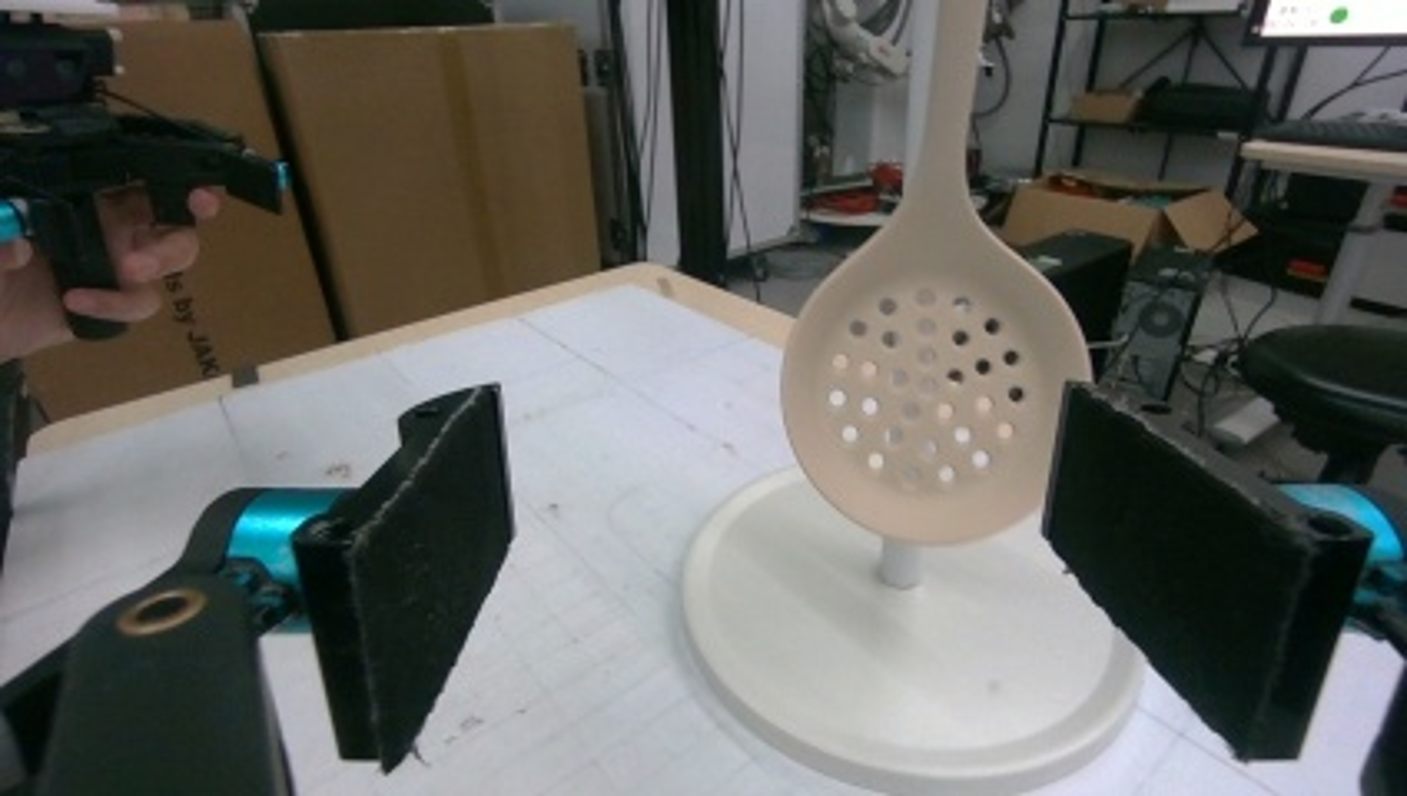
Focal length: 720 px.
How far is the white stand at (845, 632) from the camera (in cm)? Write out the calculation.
True span: about 18.4 cm
Endpoints: (686, 594), (1131, 701)
Apparent span = sqrt((1131 - 686)^2 + (701 - 594)^2) = 458 px
Distance from the camera = focal length * true span / apparent span = 720 * 18.4 / 458 = 28.9 cm
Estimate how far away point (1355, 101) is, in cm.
237.4
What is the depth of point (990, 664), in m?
0.292
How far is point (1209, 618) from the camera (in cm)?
7.3
